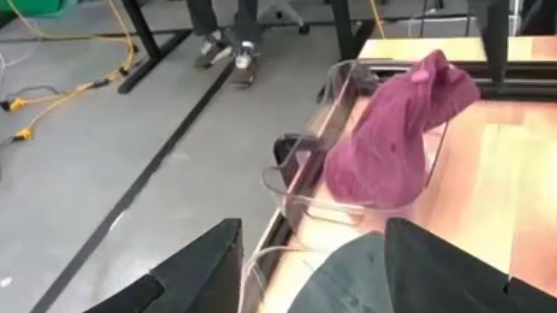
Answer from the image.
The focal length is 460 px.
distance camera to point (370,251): 34 cm
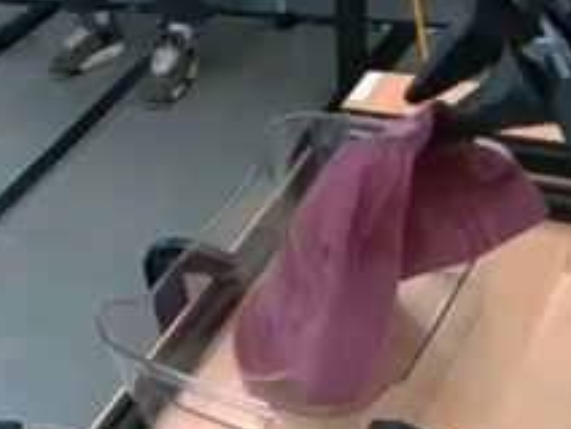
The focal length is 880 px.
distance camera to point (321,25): 311 cm
